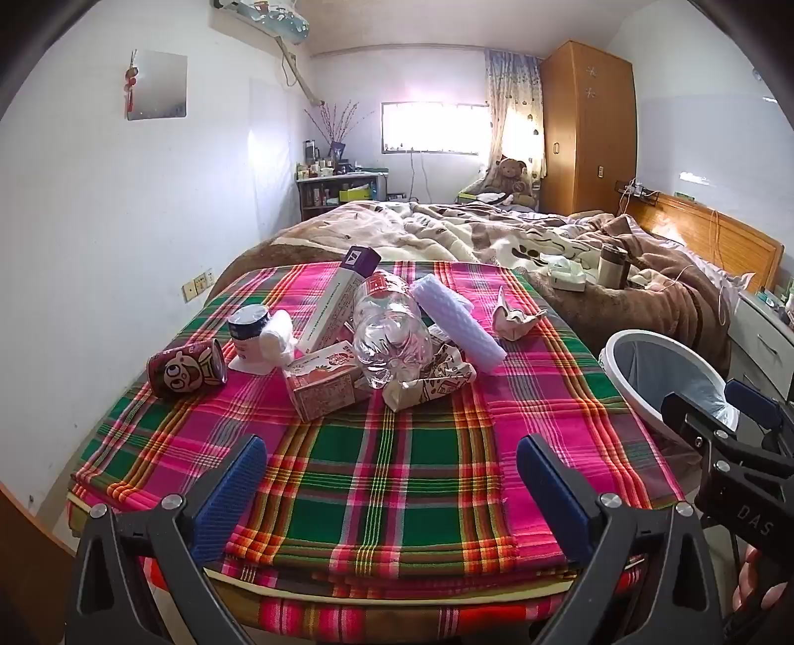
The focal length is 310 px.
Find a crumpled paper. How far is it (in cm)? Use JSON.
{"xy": [516, 320], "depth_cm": 32.8}
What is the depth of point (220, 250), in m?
1.448
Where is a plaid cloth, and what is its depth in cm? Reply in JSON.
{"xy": [387, 476], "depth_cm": 20.4}
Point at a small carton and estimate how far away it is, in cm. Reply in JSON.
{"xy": [325, 382], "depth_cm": 24.3}
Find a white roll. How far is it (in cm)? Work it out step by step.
Pixel: (458, 323)
Edge pixels: (420, 278), (501, 363)
Apparent size = √((501 - 420)² + (363 - 278)²) = 117 px
Real size ≈ 11.2 cm
Depth = focal length · real size / apparent size = 310 · 11.2 / 117 = 29.7 cm
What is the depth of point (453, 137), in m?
2.213
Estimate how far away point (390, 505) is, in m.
0.183
